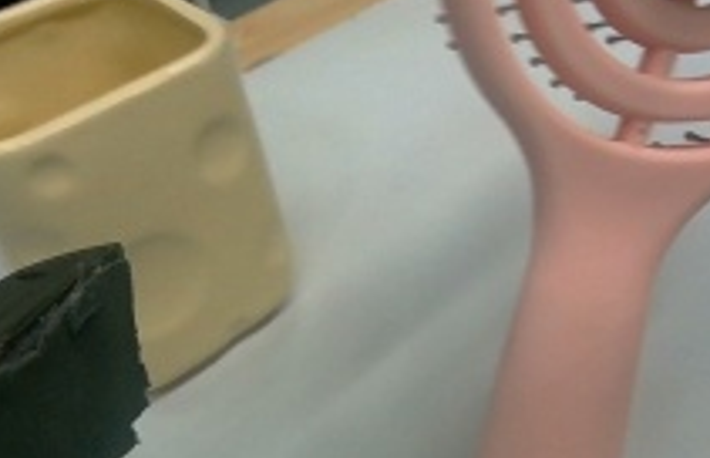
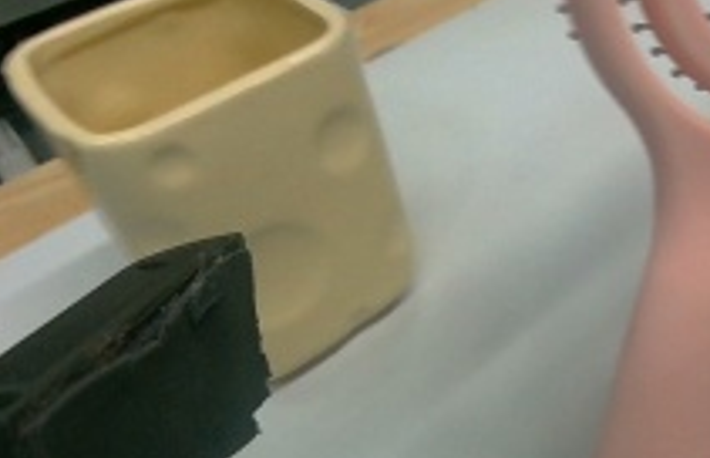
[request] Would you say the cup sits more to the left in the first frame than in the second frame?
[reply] Yes
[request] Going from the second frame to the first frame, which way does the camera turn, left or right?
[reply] Right
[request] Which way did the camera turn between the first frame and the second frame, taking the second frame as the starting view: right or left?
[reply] Right
